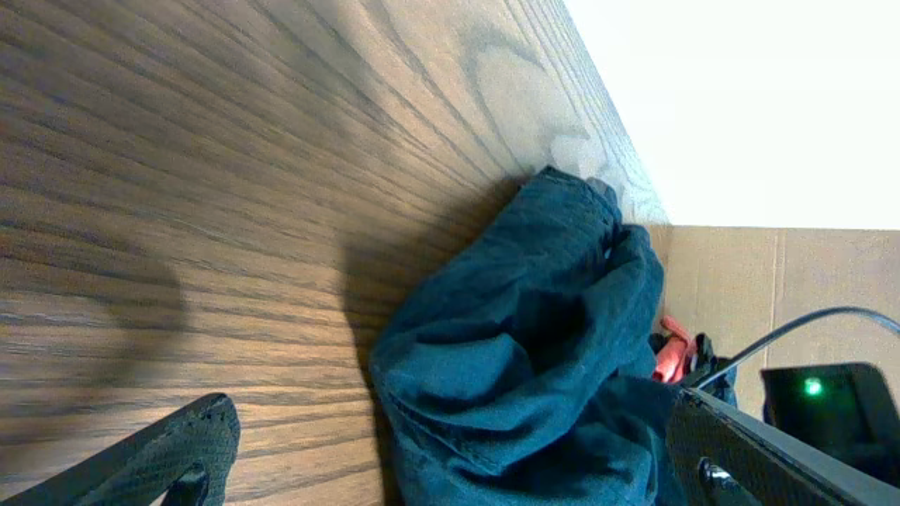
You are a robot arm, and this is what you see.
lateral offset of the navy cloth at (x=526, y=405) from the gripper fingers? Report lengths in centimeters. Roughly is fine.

Right 3 centimeters

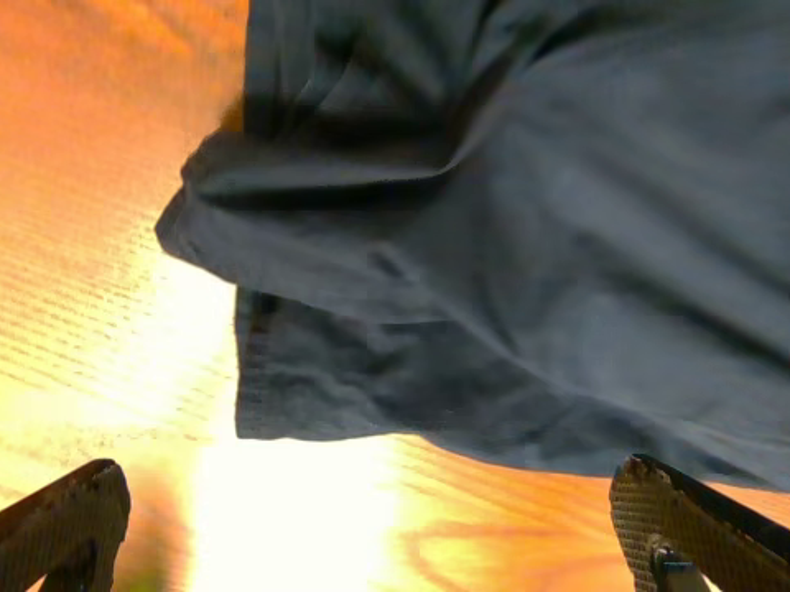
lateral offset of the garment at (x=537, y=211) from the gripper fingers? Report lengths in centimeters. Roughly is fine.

Right 8 centimeters

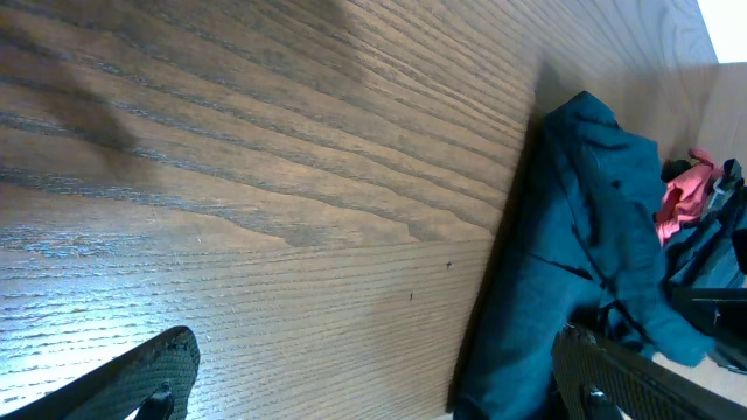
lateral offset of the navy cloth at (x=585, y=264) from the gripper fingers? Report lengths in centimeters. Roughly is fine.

Right 16 centimeters

